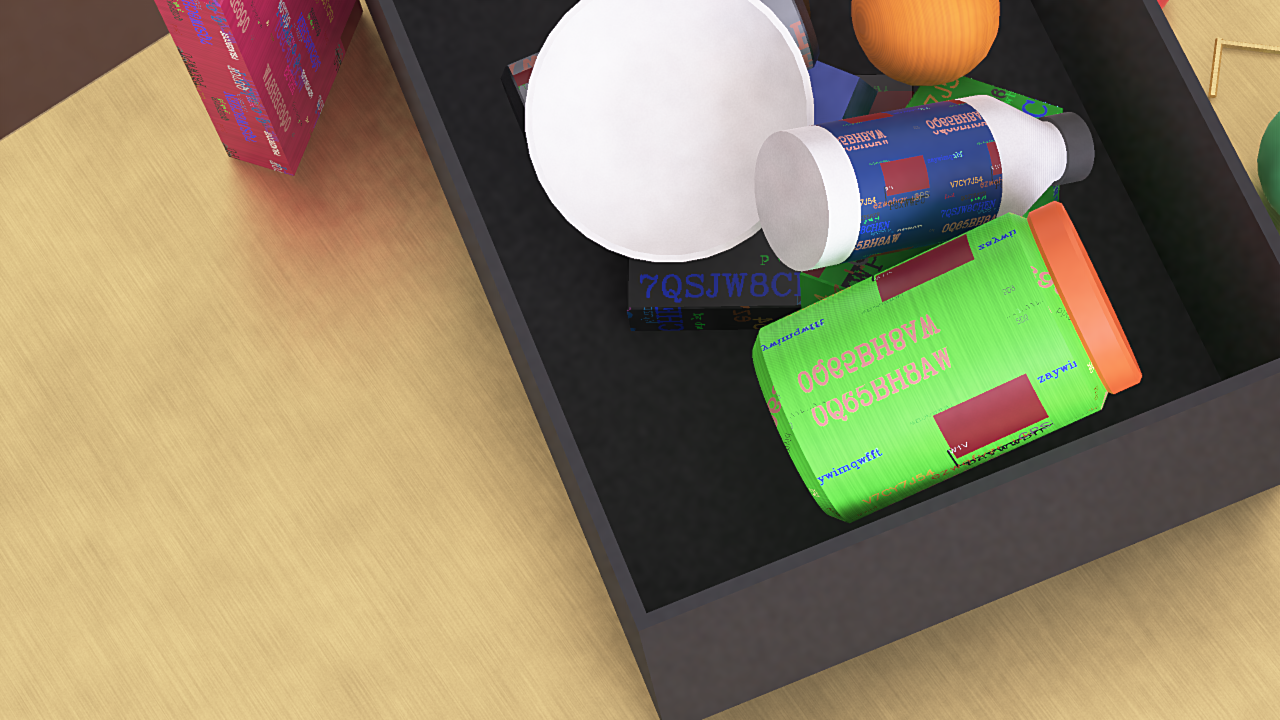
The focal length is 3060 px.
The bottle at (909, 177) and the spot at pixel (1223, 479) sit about 21 centimetres from each other.
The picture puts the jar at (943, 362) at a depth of 119 centimetres.
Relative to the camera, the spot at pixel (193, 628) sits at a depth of 139 centimetres.
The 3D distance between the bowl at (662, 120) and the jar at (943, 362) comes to 20 centimetres.
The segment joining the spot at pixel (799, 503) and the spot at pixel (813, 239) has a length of 19 centimetres.
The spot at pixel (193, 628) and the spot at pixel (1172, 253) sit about 48 centimetres from each other.
